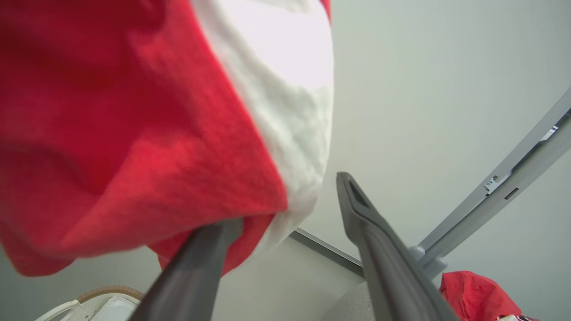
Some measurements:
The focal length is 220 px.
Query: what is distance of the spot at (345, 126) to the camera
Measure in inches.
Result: 21.5 inches
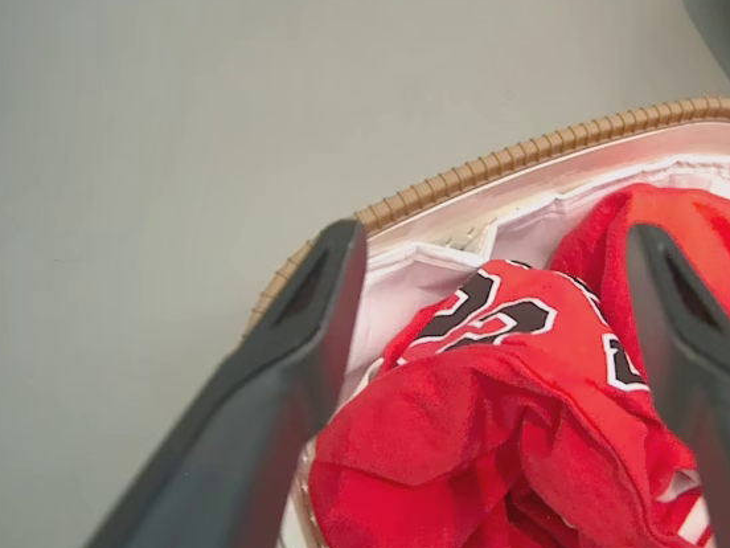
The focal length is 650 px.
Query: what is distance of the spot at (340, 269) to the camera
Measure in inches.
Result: 3.7 inches
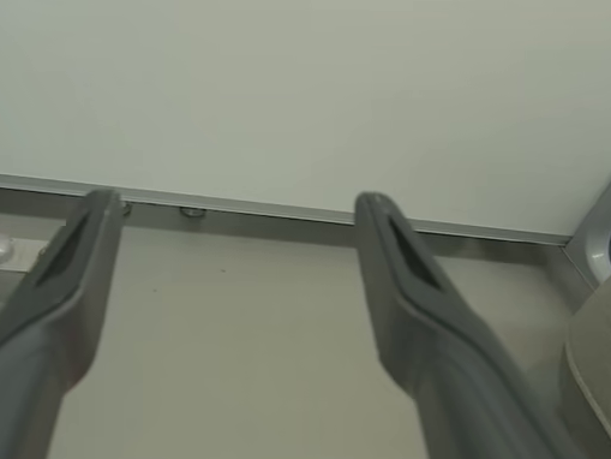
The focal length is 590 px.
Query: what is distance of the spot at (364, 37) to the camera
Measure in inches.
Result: 24.9 inches
